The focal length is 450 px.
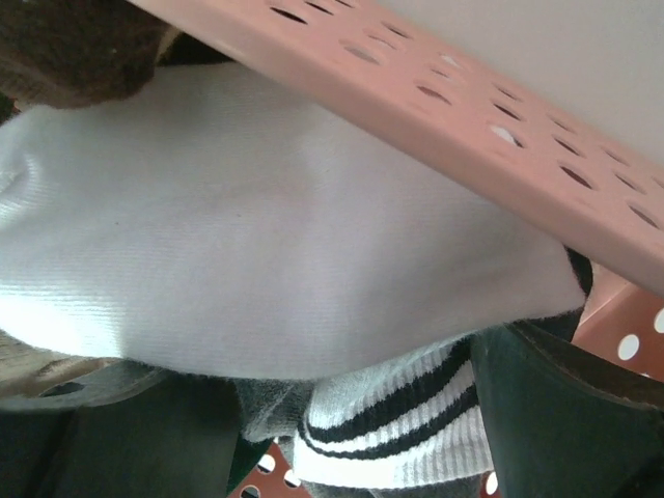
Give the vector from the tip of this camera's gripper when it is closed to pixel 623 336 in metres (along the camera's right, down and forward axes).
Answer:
(0.095, 0.015, 0.004)

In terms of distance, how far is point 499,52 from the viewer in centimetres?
12.0

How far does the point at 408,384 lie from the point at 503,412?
0.025 metres

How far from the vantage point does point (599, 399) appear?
6.4cm

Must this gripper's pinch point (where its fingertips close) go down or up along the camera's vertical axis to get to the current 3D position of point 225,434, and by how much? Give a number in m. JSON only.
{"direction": "down", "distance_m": 0.031}

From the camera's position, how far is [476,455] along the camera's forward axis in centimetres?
11.9

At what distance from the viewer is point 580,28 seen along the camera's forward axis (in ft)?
0.361

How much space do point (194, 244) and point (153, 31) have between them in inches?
1.59

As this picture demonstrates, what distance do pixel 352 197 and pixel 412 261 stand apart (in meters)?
0.018

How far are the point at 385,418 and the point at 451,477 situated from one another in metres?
0.027

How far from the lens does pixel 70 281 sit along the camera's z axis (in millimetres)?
89

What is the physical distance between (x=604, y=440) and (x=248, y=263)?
6.8cm

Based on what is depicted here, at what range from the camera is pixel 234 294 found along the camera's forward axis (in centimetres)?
9.0

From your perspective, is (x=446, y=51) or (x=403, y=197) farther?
(x=446, y=51)

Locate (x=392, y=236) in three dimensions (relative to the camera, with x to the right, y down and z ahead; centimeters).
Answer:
(1.3, -0.3, 9.2)

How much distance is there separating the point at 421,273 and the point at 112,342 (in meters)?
0.063

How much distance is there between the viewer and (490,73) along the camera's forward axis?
0.384 feet

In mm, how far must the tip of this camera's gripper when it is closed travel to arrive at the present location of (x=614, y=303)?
92

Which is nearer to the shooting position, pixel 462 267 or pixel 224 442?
pixel 462 267

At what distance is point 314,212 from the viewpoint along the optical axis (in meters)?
0.094

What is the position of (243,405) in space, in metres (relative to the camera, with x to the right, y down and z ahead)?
(-0.024, 0.043, 0.125)

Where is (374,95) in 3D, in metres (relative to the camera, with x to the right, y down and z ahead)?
(0.006, -0.023, 0.068)

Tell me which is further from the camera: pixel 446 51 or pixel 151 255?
pixel 446 51

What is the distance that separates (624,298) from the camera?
151mm

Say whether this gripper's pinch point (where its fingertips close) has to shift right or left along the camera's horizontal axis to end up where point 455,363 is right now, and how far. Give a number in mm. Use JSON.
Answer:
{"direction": "right", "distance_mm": 23}
